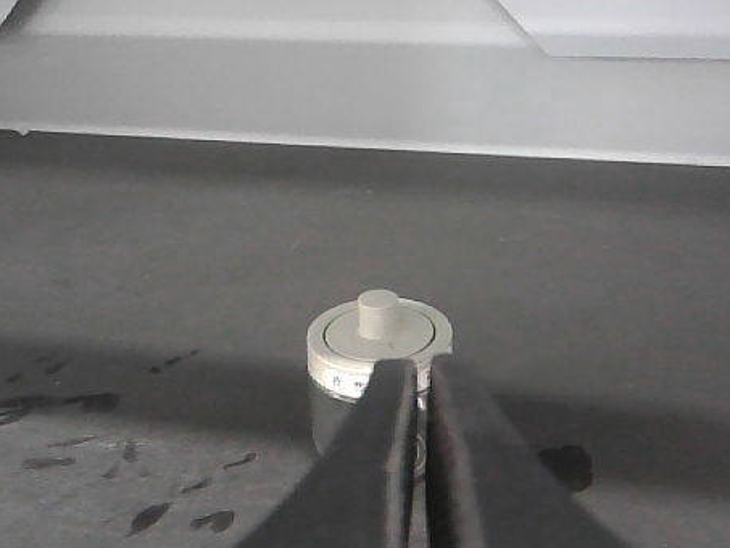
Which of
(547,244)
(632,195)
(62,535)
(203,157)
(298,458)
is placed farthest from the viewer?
(203,157)

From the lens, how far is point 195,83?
3.359ft

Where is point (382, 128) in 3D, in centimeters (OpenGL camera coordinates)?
(2.3, 18.1, -97.8)

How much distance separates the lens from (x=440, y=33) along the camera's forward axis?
0.901m

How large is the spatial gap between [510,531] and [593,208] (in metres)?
0.744

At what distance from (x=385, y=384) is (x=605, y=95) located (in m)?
0.845

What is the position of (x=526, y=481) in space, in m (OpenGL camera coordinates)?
(0.017, -0.022, -0.084)

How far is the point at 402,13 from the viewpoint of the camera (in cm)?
90.4

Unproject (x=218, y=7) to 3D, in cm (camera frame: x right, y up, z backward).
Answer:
(-17.8, 32.6, -96.8)

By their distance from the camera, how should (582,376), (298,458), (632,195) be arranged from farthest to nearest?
1. (632,195)
2. (582,376)
3. (298,458)

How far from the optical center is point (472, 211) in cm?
78.8

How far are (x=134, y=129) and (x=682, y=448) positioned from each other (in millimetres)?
847

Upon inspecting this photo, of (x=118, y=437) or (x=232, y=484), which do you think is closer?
(x=232, y=484)

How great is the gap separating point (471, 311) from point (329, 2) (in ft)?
1.596

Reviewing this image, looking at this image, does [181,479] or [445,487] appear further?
[181,479]

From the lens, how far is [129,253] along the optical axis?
0.740 meters

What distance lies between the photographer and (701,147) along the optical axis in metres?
0.876

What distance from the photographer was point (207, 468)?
467 mm

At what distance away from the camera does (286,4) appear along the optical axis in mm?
941

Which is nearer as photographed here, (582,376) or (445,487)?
(445,487)

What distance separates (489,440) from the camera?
9.2cm

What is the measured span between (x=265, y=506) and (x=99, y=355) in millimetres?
209

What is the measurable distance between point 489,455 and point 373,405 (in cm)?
1.8
